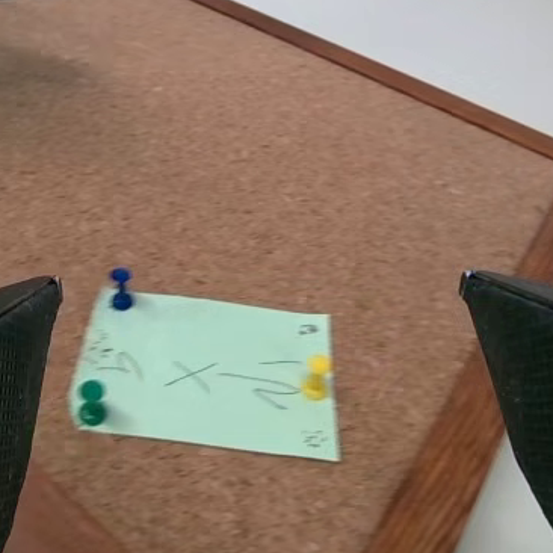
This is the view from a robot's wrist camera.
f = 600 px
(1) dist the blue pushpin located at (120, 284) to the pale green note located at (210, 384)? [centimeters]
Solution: about 4.2cm
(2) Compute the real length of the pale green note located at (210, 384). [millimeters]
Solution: about 75mm
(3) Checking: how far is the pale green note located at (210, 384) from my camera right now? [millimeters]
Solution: about 173mm
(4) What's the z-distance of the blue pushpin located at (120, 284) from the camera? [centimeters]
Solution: about 18.6cm
